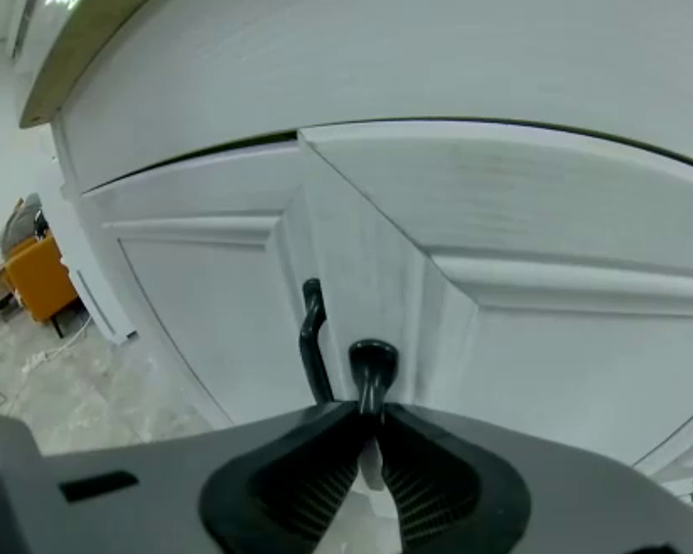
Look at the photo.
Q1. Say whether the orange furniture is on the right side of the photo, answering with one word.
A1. No

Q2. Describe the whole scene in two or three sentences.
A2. A gripper with dark ribbed fingers is positioned at the dark handles of a white cabinet with two paneled doors. To the left, a pale floor leads to an orange piece of furniture with dark legs, and a cable lies on the floor nearby.

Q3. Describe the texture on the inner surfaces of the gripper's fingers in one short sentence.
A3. The inner surfaces have rows of parallel ridges.

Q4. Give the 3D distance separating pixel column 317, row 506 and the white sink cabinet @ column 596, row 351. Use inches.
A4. About 5.5 in, straight-line.

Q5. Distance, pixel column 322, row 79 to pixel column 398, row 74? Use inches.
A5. I'd say 1.0 in.

